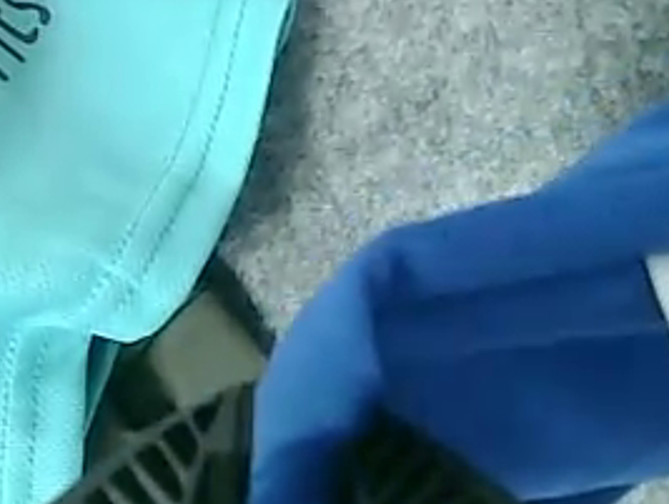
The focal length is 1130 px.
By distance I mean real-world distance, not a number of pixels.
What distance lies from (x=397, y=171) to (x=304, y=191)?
0.02m

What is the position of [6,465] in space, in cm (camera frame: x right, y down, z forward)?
(-7.0, 4.6, 24.5)

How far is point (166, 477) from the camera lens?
0.11 meters

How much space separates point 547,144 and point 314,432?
0.15 meters

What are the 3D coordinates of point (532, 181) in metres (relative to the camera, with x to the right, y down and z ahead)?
(0.044, -0.016, 0.251)

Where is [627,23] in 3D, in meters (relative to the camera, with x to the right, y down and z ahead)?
(0.064, -0.050, 0.244)

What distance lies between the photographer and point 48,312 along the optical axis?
9.11 inches

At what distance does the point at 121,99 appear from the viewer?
25.8 centimetres

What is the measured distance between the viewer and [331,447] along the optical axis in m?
0.12

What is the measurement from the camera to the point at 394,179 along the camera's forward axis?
0.865ft

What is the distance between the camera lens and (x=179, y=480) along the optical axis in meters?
0.11

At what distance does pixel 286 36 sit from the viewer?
27.6 centimetres

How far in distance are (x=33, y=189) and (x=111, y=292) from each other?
29 millimetres

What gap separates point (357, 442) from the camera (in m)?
0.12

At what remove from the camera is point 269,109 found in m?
0.28

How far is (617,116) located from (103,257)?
0.372 feet
